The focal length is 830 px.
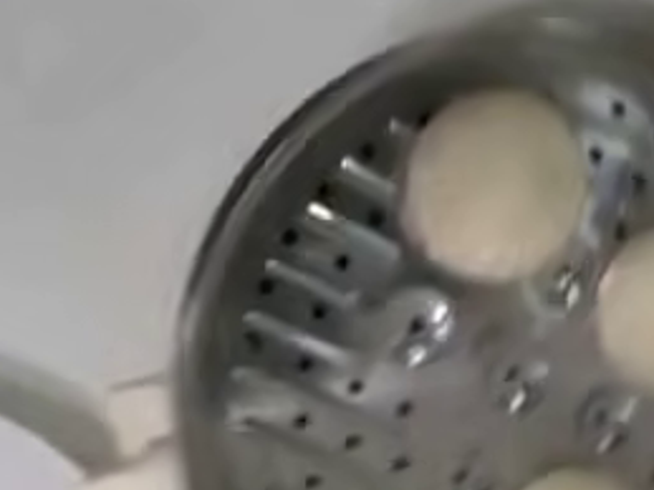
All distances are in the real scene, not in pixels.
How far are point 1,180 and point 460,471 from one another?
0.290 metres

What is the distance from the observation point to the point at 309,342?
35.5 centimetres

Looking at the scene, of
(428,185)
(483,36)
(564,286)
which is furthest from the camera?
(564,286)

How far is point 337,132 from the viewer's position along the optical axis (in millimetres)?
343

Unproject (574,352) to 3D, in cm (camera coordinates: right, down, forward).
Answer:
(11.5, 5.0, 37.4)

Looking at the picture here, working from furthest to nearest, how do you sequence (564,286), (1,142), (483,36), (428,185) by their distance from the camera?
(1,142)
(564,286)
(428,185)
(483,36)

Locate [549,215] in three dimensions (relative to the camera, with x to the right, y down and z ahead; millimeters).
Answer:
(88, -11, 323)

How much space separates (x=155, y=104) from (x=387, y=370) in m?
0.215

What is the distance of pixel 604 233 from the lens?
0.371 meters

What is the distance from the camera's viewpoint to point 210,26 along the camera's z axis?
0.484 m

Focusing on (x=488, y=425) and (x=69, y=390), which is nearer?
(x=488, y=425)

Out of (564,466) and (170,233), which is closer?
(564,466)

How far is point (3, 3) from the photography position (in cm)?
46.3

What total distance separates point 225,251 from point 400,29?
22.8 cm

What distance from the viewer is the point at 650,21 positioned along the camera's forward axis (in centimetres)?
28.7

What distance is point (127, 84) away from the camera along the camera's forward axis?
477 mm

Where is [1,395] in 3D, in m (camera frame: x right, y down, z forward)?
(-0.182, 0.085, 0.473)

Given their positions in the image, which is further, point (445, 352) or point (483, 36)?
point (445, 352)

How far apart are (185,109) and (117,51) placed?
0.153 feet

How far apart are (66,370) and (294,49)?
22.5 cm

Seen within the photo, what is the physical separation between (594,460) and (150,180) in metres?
0.285

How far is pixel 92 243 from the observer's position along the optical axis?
1.568 ft

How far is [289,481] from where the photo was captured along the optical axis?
0.360m
